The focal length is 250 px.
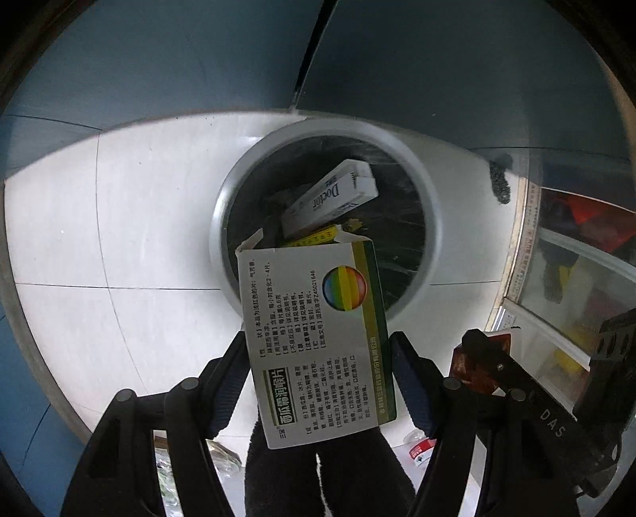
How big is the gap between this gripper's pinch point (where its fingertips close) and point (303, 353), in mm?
35

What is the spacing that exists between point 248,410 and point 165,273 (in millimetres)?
457

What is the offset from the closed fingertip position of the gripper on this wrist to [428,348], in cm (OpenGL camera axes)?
(35.6, -22.4, -57.9)

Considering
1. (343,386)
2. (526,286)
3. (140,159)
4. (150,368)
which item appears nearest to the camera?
(343,386)

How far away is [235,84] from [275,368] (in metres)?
0.321

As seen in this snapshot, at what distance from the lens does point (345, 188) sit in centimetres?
27.3

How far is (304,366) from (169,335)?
559 mm

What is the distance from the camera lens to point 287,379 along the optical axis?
0.093 meters

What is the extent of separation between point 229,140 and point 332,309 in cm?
42.7

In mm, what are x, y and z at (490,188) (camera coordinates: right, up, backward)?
(489, 232, -541)

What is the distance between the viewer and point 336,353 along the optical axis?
3.86 inches

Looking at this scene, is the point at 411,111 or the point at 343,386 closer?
the point at 343,386

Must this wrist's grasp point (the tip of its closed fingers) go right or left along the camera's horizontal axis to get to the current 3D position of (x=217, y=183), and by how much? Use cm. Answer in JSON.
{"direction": "left", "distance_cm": 19.6}

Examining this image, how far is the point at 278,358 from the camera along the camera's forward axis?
94 mm

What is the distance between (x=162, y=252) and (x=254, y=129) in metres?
0.313

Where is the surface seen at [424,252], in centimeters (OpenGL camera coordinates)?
(12.0, 2.0, -26.2)

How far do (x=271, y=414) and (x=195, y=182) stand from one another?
44.9 cm

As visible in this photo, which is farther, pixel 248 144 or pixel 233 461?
pixel 233 461

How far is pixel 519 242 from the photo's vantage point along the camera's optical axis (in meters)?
0.624

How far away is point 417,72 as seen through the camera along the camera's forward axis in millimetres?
156

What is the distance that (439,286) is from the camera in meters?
0.618

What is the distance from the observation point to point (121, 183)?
1.185 ft

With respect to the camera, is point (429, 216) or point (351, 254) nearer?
point (351, 254)

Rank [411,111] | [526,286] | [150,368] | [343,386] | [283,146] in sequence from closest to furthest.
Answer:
[343,386], [283,146], [411,111], [150,368], [526,286]

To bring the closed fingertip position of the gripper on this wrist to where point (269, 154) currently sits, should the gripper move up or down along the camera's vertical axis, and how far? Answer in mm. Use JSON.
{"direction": "up", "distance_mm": 150}

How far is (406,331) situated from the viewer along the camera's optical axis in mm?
654

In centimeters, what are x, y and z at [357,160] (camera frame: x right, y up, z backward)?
(4.6, 13.5, -27.6)
